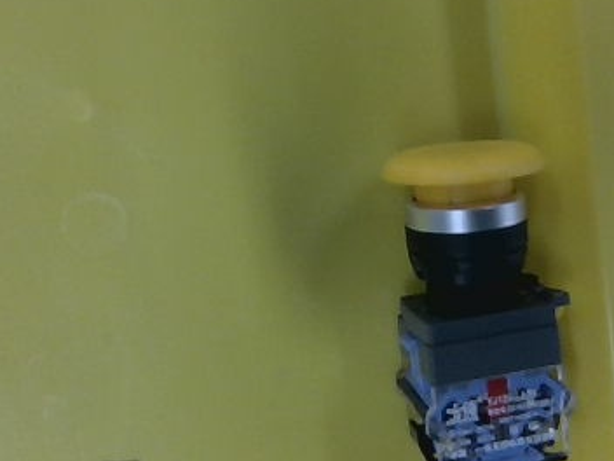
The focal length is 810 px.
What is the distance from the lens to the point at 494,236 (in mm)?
187

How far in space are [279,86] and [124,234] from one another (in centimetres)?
5.4

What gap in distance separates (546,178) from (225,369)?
94 millimetres

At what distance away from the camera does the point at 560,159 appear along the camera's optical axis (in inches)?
7.70

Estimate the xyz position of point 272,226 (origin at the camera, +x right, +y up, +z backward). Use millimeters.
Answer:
(-9, 1, -208)

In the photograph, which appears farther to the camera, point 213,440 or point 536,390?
point 213,440

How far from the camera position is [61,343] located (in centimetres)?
20.5

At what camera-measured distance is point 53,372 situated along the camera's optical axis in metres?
0.206

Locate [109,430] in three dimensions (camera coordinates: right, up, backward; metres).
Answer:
(-0.050, -0.050, -0.209)

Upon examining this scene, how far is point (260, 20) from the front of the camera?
0.201m

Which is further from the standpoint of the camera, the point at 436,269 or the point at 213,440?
the point at 213,440

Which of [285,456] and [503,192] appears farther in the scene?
[285,456]

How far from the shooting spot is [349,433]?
217 mm

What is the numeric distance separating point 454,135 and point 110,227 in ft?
0.299

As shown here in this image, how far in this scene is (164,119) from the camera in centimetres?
20.1

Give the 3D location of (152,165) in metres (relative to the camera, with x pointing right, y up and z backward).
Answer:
(-0.038, 0.016, -0.202)

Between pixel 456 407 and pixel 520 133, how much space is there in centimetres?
7.1

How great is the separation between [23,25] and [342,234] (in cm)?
9.4

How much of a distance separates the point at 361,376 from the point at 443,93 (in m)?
0.077

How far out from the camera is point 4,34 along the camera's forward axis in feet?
0.637

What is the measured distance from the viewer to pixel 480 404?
0.192 m
